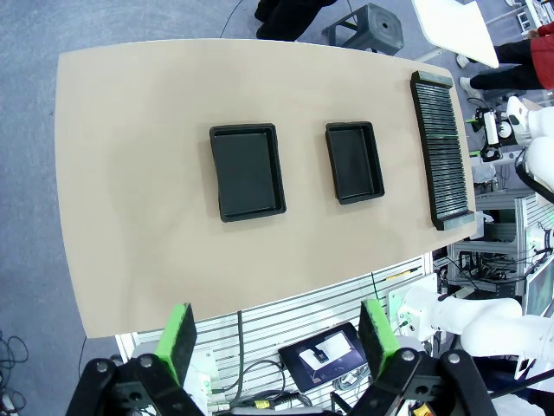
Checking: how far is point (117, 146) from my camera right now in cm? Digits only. 54.3
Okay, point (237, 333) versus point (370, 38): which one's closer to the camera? point (237, 333)
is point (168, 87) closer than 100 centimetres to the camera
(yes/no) Yes
